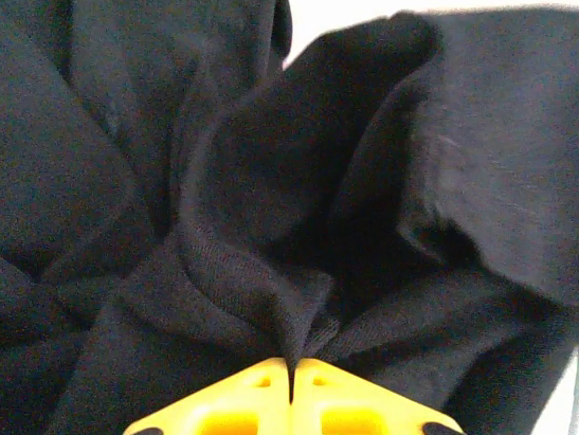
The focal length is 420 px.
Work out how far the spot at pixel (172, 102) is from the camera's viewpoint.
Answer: 0.193 metres
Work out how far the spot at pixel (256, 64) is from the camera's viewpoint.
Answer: 0.241 metres
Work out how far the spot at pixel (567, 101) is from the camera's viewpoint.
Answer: 0.097 metres
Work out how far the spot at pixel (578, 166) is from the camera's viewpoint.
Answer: 0.098 metres
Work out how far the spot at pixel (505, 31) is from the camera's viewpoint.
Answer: 0.093 metres
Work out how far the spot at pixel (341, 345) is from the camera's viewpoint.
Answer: 0.098 metres
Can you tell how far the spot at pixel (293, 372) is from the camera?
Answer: 0.083 metres
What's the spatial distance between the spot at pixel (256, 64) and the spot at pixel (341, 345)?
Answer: 0.189 metres
